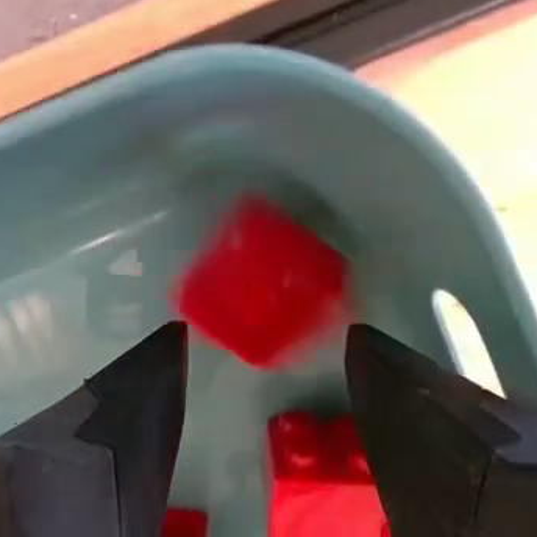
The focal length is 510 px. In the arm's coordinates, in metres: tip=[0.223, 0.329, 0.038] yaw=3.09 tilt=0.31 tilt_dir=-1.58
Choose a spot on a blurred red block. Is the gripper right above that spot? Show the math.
Blurred red block: pixel (261, 280)
Where the gripper would land: (260, 329)
Error right in the picture: about 0.000 m
Error up in the picture: about 0.013 m
Picture right, in the arm's axes = (cos(yaw), sin(yaw)) = (cos(3.09), sin(3.09)) = (-0.999, 0.052)
Picture up, in the arm's axes = (-sin(yaw), cos(yaw)) = (-0.052, -0.999)
Move = error right * picture right + error up * picture up = 0.000 * (-0.999, 0.052) + 0.013 * (-0.052, -0.999) = (-0.001, -0.013) m
Target = tip + move = (0.223, 0.329) + (-0.001, -0.013) = (0.222, 0.316) m
Distance to move = sqrt((-0.001)^2 + (-0.013)^2) = 0.013 m
Lined up (within 0.02 m)? 0.013 < 0.02, so yes
